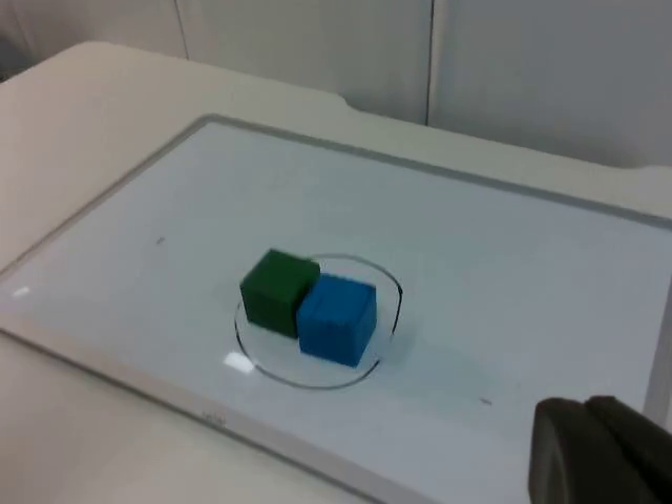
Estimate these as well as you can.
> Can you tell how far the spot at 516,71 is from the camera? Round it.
72 cm
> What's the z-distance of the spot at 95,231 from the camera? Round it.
66 cm
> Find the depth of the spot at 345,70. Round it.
84 cm
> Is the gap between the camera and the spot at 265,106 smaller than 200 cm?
Yes
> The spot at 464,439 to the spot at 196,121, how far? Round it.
55 cm
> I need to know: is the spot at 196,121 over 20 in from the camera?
Yes
